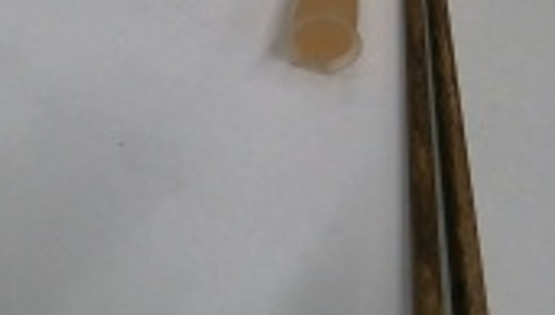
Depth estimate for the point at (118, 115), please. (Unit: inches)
7.0 in, roughly.
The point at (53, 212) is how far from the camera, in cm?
Its depth is about 15.7 cm.
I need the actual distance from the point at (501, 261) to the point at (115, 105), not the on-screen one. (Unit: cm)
I'd say 10.3 cm.
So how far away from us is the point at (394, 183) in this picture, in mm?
187 mm or so.
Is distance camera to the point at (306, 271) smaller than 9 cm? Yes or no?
no
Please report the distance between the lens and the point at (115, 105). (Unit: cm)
The point at (115, 105) sits about 18.0 cm away.
